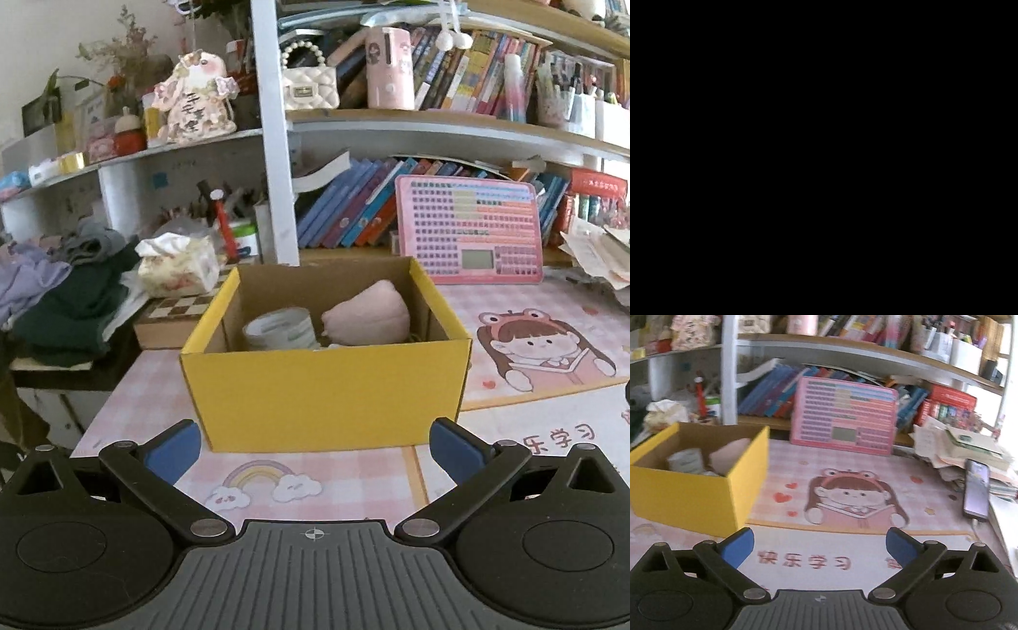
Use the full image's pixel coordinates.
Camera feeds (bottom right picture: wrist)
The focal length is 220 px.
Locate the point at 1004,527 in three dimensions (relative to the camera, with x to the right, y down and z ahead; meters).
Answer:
(0.423, 0.126, 0.373)

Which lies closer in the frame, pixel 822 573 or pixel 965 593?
pixel 965 593

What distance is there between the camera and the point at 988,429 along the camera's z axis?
0.653 metres

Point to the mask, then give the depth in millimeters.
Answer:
(732, 454), 403 millimeters

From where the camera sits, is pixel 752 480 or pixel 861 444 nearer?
pixel 752 480

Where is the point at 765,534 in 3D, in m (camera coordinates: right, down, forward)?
(-0.097, 0.101, 0.343)

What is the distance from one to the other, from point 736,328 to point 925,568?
71.9cm

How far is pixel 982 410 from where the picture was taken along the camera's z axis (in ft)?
2.200

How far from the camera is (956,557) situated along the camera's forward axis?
7.2 cm

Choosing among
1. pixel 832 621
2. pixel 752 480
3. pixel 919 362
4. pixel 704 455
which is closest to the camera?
pixel 832 621

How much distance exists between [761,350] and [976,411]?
90.6cm

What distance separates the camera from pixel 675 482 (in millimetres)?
264

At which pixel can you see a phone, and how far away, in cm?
(976, 487), 44.5 cm

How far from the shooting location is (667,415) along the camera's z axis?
499 millimetres

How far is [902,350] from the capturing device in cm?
60.4

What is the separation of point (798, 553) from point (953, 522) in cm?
33.9

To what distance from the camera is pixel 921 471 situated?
610 mm

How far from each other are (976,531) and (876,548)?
0.262 m

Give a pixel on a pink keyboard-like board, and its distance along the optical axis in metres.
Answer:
(844, 415), 0.653 metres

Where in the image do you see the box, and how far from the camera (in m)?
(688, 493), 0.273 m

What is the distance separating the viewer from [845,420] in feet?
2.149
